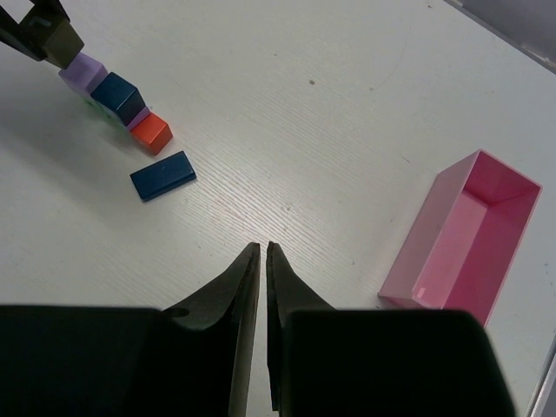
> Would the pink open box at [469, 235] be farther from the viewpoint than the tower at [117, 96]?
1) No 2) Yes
2
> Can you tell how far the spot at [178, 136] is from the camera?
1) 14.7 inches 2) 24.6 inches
1
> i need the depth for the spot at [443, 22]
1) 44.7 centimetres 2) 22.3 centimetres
1
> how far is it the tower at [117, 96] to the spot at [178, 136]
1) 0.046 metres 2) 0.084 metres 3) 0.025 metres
2
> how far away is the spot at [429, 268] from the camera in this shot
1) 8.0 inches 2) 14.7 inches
2
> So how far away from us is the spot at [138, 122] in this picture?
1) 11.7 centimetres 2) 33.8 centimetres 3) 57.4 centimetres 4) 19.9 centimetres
2
